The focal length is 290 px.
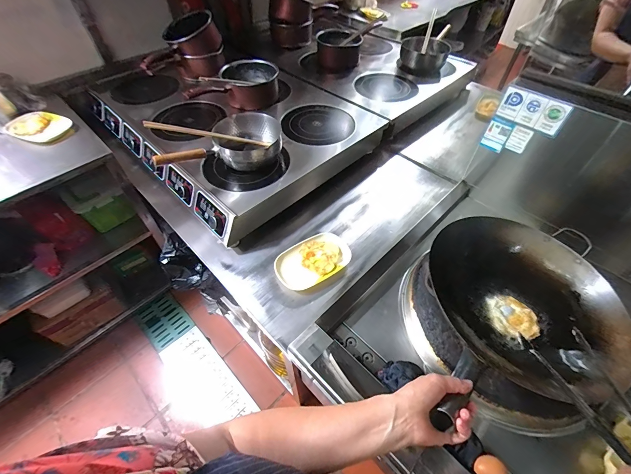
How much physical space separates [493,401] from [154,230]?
1.347 m

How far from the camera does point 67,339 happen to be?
1379mm

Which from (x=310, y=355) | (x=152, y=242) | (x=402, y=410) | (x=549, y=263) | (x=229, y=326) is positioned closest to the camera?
(x=402, y=410)

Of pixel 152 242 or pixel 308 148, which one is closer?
pixel 308 148

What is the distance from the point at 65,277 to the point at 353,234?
114.1cm

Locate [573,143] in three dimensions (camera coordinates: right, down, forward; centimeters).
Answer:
(80.6, -29.2, 91.7)

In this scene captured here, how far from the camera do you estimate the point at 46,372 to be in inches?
52.46

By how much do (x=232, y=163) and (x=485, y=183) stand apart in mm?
861

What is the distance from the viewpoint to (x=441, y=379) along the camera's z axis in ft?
1.215

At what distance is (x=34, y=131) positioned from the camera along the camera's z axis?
3.647 ft

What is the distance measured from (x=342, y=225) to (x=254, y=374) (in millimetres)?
825

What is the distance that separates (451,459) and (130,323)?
1.490m

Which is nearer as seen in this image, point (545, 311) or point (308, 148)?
point (545, 311)

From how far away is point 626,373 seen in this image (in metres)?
0.503

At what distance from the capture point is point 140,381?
1.351 meters

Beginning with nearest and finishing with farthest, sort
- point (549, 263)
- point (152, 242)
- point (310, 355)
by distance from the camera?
point (310, 355) < point (549, 263) < point (152, 242)

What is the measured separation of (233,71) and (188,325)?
1216 mm

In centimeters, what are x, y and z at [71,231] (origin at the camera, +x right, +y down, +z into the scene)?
(-103.1, -2.5, 124.0)

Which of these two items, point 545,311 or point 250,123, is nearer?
point 545,311

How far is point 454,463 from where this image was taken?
67.3cm

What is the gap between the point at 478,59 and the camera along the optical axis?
5.637 feet

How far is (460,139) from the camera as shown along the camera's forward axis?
1.269 meters

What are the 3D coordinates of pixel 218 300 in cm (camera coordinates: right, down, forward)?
(-38.0, 24.9, 115.1)
